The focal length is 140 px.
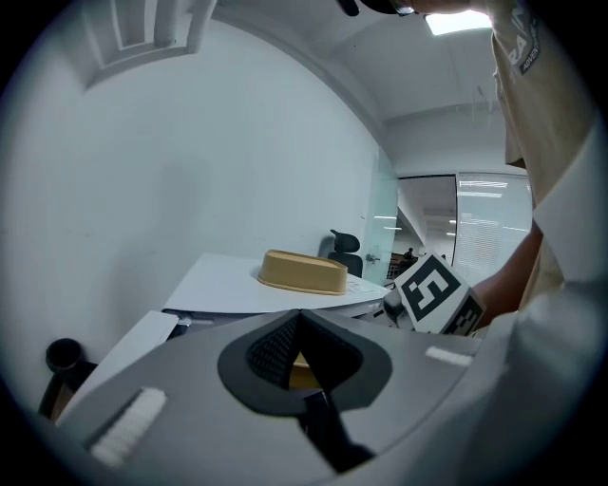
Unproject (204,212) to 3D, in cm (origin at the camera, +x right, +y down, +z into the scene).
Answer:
(-46.7, -14.3, 59.7)

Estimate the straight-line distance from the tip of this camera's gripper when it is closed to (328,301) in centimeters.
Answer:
10.2

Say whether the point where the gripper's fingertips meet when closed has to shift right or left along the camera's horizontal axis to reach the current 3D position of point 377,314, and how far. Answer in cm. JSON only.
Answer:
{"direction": "right", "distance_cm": 9.7}

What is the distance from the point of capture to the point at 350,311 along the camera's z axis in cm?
21.3

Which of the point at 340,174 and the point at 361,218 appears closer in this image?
the point at 340,174

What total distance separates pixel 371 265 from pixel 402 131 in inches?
93.16

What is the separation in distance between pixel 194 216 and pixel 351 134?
4.979 ft

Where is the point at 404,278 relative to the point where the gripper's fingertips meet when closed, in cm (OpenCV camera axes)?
(11.2, -1.0, 3.7)

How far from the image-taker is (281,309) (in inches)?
6.01

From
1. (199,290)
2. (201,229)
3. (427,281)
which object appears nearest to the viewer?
(427,281)

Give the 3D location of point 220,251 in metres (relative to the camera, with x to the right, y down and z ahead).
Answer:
(-0.414, 0.045, 0.665)

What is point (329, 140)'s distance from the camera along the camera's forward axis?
3.345ft

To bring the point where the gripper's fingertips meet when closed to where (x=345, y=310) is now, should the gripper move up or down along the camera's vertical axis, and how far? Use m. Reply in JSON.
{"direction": "down", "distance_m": 0.054}

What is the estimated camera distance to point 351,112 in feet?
3.843

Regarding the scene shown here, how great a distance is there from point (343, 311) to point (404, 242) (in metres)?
6.294

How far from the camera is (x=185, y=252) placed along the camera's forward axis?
22.13 inches

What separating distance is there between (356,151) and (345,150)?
0.210m

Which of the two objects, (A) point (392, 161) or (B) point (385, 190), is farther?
(A) point (392, 161)

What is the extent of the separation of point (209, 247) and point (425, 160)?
9.211 feet

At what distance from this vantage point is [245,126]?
2.088 feet

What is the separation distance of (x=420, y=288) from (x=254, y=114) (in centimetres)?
103.5

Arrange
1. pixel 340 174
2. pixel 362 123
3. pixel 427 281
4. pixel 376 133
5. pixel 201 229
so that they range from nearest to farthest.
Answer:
pixel 427 281 < pixel 201 229 < pixel 340 174 < pixel 362 123 < pixel 376 133

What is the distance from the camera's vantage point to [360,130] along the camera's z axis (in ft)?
4.191

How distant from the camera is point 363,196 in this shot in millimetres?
1392

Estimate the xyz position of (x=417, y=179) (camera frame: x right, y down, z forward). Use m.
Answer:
(1.836, -1.002, 1.835)

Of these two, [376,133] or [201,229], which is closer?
[201,229]

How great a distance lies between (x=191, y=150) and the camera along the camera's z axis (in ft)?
1.658
